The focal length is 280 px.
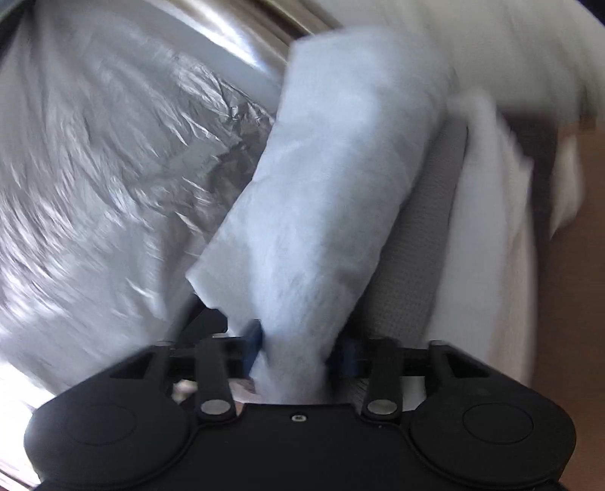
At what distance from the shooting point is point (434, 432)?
1.78 inches

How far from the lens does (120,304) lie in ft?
2.05

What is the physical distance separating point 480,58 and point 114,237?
1.02 metres

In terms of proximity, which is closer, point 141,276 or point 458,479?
point 458,479

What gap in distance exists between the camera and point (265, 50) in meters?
0.73

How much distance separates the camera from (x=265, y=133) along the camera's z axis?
0.85 metres

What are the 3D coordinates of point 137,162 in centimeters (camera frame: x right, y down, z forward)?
(-45.3, -28.2, 65.9)

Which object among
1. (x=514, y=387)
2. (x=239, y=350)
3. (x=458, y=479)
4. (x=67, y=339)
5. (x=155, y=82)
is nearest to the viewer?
(x=458, y=479)

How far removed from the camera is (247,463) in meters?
0.04

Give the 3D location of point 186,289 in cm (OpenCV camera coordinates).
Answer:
(-26.8, 6.4, 63.5)

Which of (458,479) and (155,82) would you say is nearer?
(458,479)

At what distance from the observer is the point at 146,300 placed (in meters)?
0.63

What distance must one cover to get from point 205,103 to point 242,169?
25.7 cm

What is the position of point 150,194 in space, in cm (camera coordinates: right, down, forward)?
(-39.8, -18.4, 66.4)

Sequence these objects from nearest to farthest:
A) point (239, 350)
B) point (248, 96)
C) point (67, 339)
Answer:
point (239, 350) < point (67, 339) < point (248, 96)

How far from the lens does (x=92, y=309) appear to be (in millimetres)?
607

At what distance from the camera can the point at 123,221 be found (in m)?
0.66

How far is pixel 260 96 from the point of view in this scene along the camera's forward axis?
2.717 ft

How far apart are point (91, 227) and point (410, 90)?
2.692 ft

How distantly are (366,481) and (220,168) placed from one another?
821 millimetres

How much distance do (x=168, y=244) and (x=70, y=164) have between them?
42.8 cm

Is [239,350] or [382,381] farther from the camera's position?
[239,350]

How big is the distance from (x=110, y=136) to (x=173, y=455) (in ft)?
2.91
